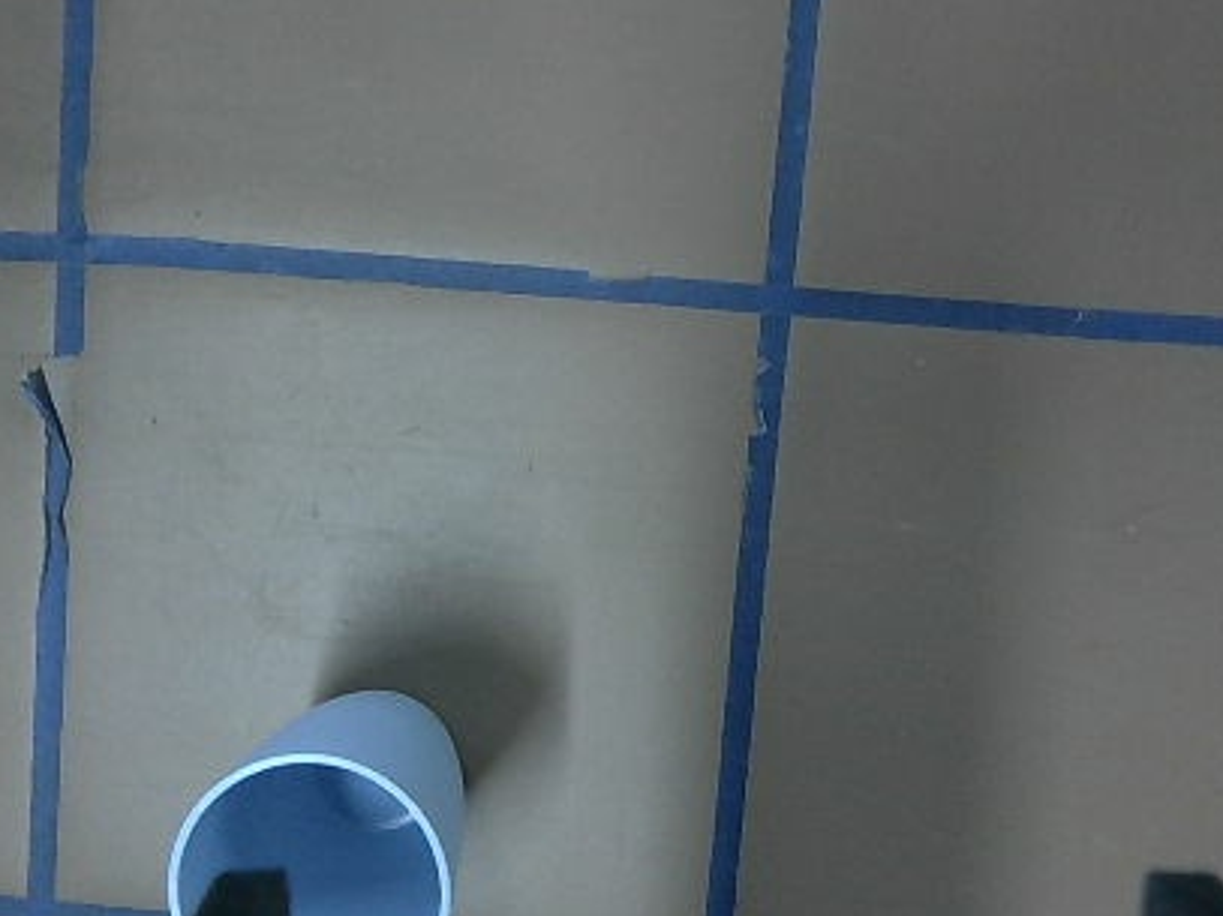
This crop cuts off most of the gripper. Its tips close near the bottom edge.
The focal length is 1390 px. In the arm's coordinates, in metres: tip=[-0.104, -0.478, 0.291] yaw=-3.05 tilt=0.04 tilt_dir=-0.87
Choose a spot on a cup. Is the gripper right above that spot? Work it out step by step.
Cup: pixel (344, 803)
Going straight down, the gripper lands at: (661, 497)
Error right in the image ≈ -0.112 m
Error up in the image ≈ -0.105 m
Image right, in the arm's axes = (cos(yaw), sin(yaw)) = (cos(-3.05), sin(-3.05)) = (-0.996, -0.091)
Image up, in the arm's axes = (-sin(yaw), cos(yaw)) = (0.091, -0.996)
Move = error right * image right + error up * image up = -0.112 * (-0.996, -0.091) + (-0.105) * (0.091, -0.996) = (0.102, 0.115) m
New position = tip + move = (-0.104, -0.478) + (0.102, 0.115) = (-0.002, -0.363) m
Distance to move = sqrt(0.102^2 + 0.115^2) = 0.154 m
Lined up (within 0.02 m)? 0.154 >= 0.02, so no
